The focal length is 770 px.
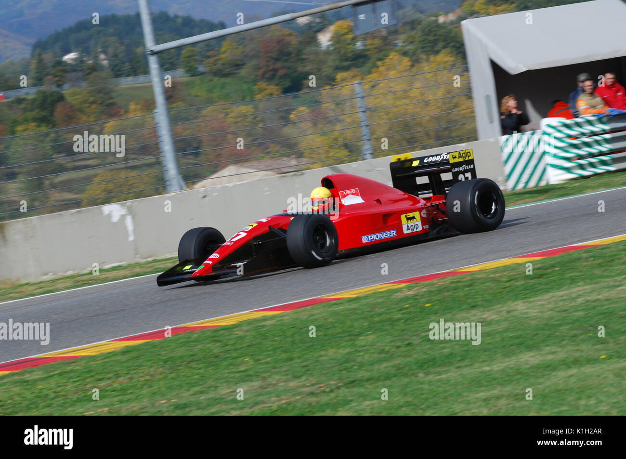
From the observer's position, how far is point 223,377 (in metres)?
4.69

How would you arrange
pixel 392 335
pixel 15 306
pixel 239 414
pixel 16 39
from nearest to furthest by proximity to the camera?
pixel 239 414, pixel 392 335, pixel 15 306, pixel 16 39

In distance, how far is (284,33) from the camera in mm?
50812

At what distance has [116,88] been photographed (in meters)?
41.3

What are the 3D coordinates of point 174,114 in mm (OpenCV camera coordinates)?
(-2237, -1853, 12398)

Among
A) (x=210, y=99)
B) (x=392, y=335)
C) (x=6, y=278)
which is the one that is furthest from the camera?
(x=210, y=99)

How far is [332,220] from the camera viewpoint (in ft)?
27.9

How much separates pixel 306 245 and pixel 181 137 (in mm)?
5010

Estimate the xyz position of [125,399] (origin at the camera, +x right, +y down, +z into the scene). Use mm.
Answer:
(-1089, 987, 4484)

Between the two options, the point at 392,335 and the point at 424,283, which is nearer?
the point at 392,335

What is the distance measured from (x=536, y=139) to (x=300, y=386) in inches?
428

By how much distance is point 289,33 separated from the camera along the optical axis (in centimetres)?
5059

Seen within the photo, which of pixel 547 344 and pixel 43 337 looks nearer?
pixel 547 344

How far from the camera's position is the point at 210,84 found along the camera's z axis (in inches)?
1940

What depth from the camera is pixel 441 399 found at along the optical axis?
12.4ft

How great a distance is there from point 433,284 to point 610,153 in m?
9.15

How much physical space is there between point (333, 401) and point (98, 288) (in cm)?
631

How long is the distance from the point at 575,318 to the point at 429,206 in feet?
15.0

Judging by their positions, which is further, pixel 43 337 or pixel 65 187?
pixel 65 187

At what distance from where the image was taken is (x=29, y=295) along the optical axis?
995cm

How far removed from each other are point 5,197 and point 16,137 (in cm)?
90

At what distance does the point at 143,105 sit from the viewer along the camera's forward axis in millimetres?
45312
